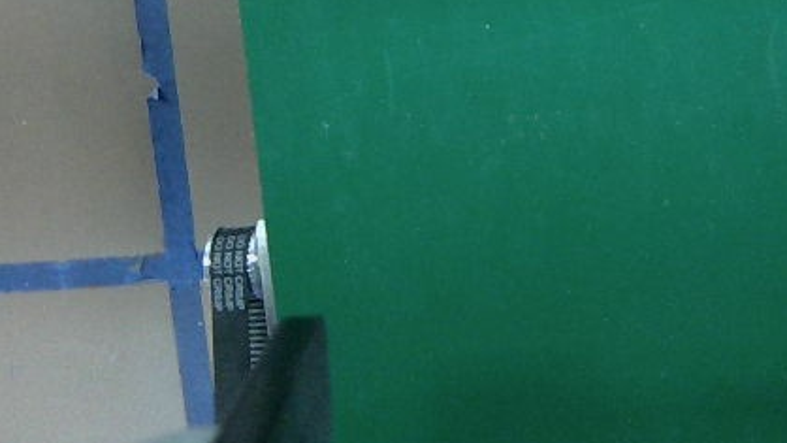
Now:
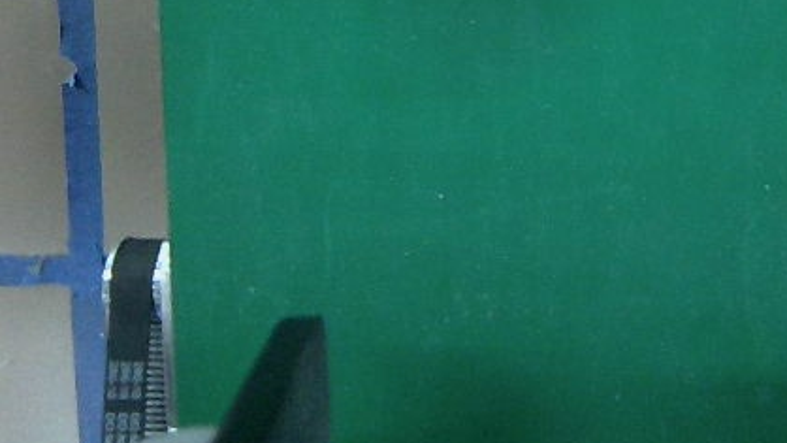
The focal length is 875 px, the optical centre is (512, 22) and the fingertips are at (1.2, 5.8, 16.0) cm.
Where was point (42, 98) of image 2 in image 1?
[130, 114]
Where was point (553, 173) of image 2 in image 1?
[586, 144]
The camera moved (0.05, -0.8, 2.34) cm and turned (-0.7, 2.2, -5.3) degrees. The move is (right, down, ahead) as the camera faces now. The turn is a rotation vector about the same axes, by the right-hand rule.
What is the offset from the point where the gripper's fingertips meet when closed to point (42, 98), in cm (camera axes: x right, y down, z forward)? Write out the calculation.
Same point in image 1: (130, 114)
Lens distortion: small
Corrected for the turn = (130, 114) rotated by (0.7, -2.2, 5.3) degrees = (83, 67)
Parallax in x = 83 - 42 = 41 px
Pixels from centre = 83 - 512 = -429 px
Depth = (focal length * move right - pixels from centre * move ahead) / parallax = (875 * 0.05 - (-429) * 2.34) / 41 = (43.75 - (-1003.86)) / 41 = 1047.61 / 41 = 25.6 cm
Right of the camera = (x - centre x) * depth / focal length = (42 - 512) * 25.6 / 875 = -13.8 cm
Down from the camera = (y - centre y) * depth / focal length = (98 - 22) * 25.6 / 875 = 2.2 cm
From the fingertips = (right, down, depth) - fingertips = (-13.8, 2.2, 25.6) - (1.2, 5.8, 16.0) = (-15.0, -3.6, 9.6) cm
Would the fingertips close on that exact spot? no
